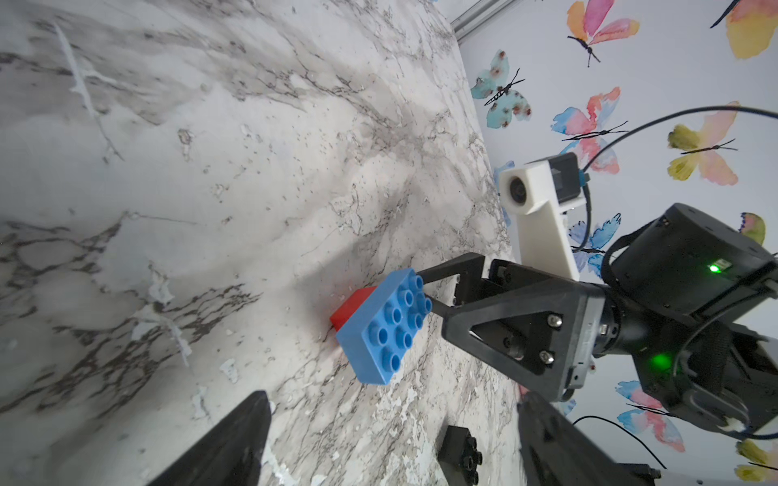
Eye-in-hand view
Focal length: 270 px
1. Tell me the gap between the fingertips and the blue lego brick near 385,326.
5.3 cm
